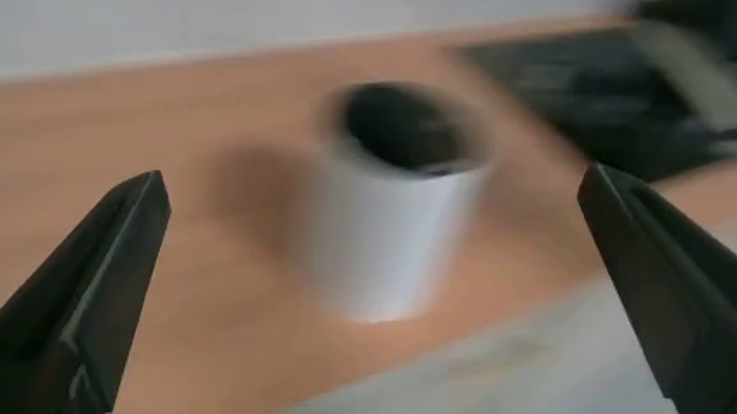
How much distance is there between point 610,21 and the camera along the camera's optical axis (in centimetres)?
123.8

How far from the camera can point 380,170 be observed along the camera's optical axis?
0.468 meters

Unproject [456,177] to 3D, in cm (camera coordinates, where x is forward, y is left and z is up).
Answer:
(46.4, -7.1, 2.4)

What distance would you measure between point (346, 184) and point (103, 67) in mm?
496

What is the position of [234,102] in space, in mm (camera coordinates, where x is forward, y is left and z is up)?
(782, 193, 150)

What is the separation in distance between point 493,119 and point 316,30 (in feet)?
1.154

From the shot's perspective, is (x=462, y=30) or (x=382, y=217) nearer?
(x=382, y=217)

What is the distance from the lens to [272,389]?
0.502 meters

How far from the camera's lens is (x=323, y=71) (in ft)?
2.909

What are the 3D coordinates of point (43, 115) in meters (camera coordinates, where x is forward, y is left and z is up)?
(0.683, 0.418, 0.117)

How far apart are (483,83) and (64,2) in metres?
0.661

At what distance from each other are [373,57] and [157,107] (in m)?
0.382

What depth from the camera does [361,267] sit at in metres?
0.553

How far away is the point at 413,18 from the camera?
1.051 meters

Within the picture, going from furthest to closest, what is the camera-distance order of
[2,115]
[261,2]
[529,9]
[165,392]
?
1. [529,9]
2. [261,2]
3. [2,115]
4. [165,392]

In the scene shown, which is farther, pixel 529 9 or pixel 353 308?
pixel 529 9

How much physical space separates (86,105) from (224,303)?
0.365m

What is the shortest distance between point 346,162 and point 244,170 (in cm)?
25.1

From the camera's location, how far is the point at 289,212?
2.150ft

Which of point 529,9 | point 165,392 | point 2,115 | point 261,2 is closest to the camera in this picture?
point 165,392

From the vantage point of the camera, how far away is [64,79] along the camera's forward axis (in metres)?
0.742

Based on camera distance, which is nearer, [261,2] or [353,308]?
[353,308]

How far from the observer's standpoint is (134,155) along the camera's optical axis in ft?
2.187
